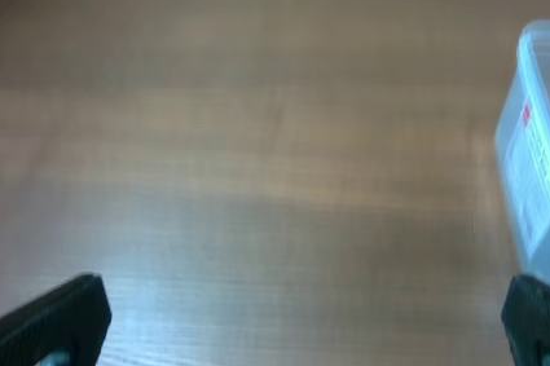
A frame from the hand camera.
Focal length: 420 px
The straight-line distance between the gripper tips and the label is 21cm.
